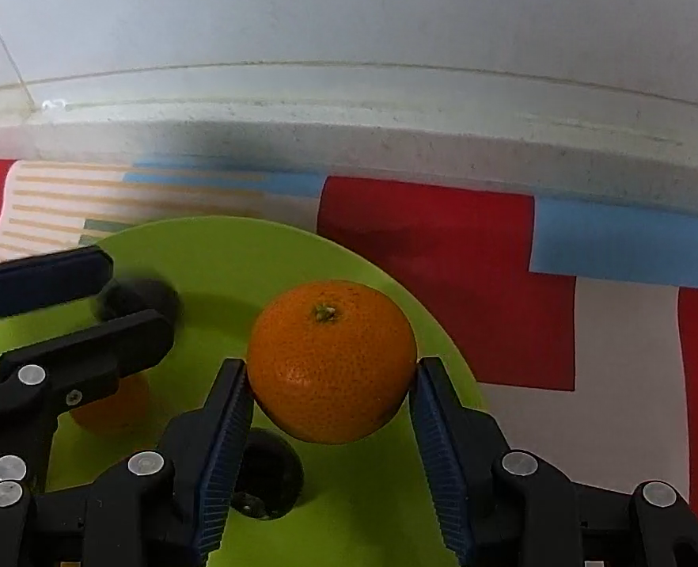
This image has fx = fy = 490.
Along the optical axis, what's the offset from the surface at 615,151 to the surface at 252,135?
[1] 21 millimetres [2] 38 millimetres [3] 71 millimetres
=> 2
From this vantage point, how far off is the surface at 578,453?
[1] 283 millimetres [2] 142 millimetres
=> 2
I'd like the distance from the camera to the surface at 376,510.
[1] 131 millimetres [2] 207 millimetres [3] 327 millimetres
=> 1
Kindly provide the distance between the surface at 36,24 and the surface at 252,135.
[1] 260 millimetres [2] 135 millimetres
=> 2
